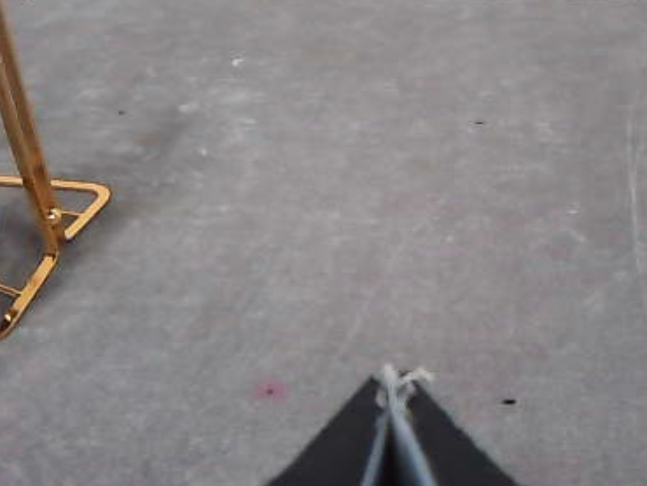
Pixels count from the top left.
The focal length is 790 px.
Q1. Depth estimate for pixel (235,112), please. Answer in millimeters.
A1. about 498 mm

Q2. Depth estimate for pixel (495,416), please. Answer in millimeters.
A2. about 280 mm

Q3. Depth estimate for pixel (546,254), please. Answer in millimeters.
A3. about 362 mm

